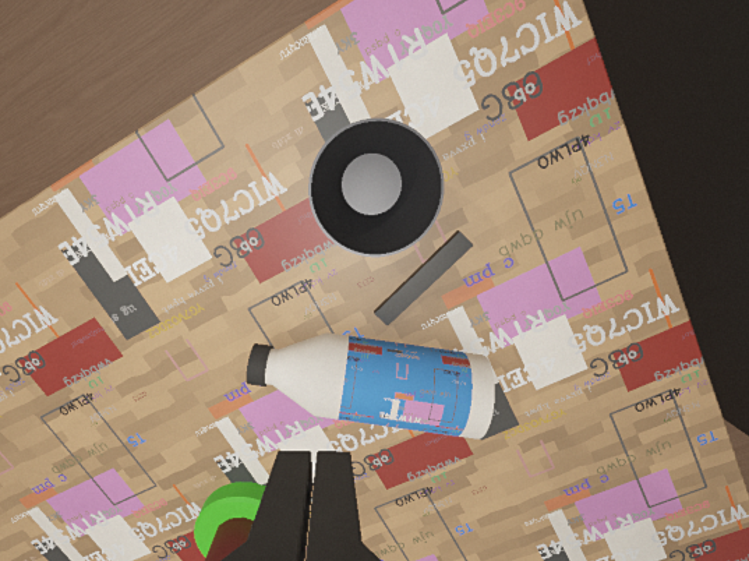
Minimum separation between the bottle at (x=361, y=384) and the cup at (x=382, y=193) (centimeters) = 7.7 centimeters
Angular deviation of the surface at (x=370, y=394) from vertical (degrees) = 78 degrees
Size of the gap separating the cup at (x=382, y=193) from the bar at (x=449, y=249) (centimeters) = 4.4 centimeters
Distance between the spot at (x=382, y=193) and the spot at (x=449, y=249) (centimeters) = 6.3 centimeters
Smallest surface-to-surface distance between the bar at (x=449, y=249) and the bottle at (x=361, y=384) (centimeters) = 1.2 centimeters
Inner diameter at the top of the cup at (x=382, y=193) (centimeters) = 6.7 centimeters
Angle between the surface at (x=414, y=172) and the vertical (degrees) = 11 degrees
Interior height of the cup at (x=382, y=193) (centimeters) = 7.9 centimeters
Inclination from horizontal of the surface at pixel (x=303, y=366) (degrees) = 45 degrees
